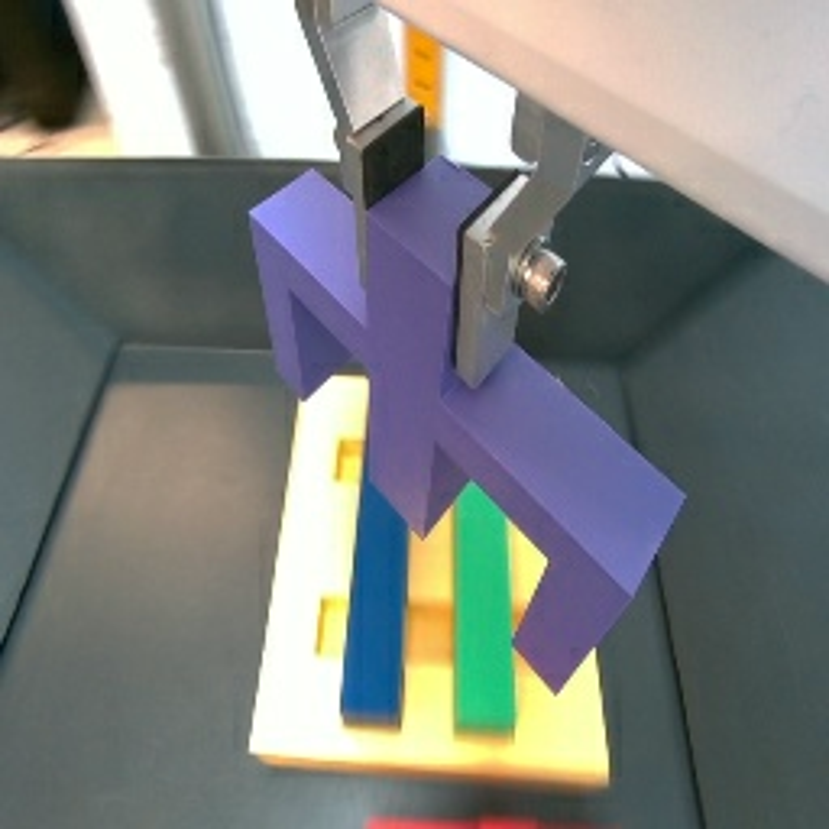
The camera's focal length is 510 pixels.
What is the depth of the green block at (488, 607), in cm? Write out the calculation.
Physical size: about 3.6 cm
Edge pixels: (454, 607), (510, 607)
Apparent size = 510 - 454 = 56 px
Distance from the camera = focal length * physical size / apparent size = 510 * 3.6 / 56 = 32.8 cm
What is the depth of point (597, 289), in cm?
47.3
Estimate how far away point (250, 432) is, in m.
0.49
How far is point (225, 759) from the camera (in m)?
0.37
